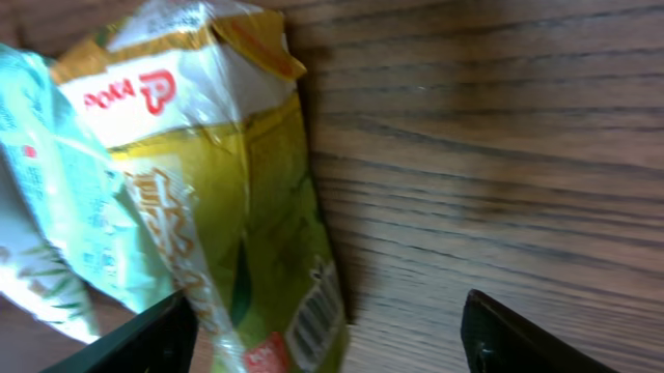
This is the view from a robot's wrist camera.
Report the depth value at pixel (113, 178).
Answer:
124 mm.
Is pixel (648, 117) nearer to the point the photo was taken from than pixel (48, 221)?
Answer:
Yes.
Which is farther from the spot the photo was taken from, pixel (270, 160) or pixel (560, 295)?
Answer:
Pixel (560, 295).
Pixel (375, 181) is how far from the camera?
Answer:
118 mm.
Less than 28 mm between the lens and pixel (195, 17)?
Answer:
No.
